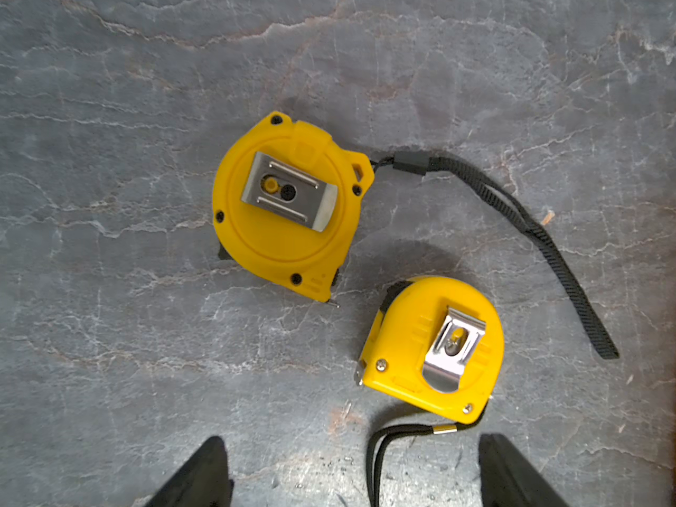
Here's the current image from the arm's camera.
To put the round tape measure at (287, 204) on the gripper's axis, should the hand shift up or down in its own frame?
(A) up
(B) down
A
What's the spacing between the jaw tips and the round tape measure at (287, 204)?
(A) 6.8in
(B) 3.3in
B
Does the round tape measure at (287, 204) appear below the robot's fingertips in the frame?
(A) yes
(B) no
B
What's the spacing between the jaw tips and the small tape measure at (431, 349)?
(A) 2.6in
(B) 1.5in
A
